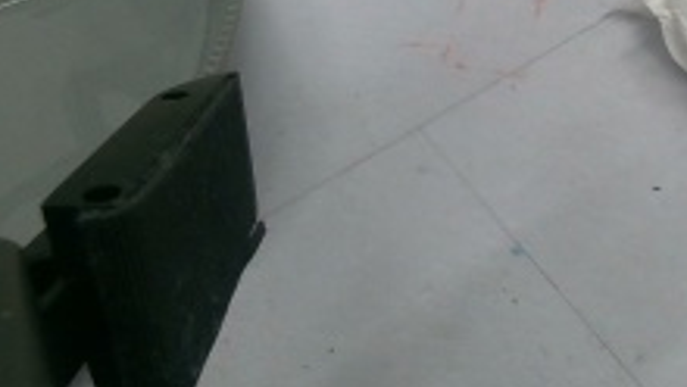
I'd like the distance from the camera to pixel (285, 372). (in inches)
=> 5.9 in.
From this vantage point, how far off is pixel (70, 238)? (in inches)
=> 3.1 in.
what depth is pixel (185, 160) at
(in inches)
=> 3.5 in.
Say whether pixel (388, 269) sits closer to the lens than pixel (301, 101) does. True or false?
=> True.
Give the 3D distance separating pixel (388, 269) and pixel (301, 101). (in inches)
=> 2.2 in.
Range to pixel (488, 79)? (in inches)
=> 7.1 in.
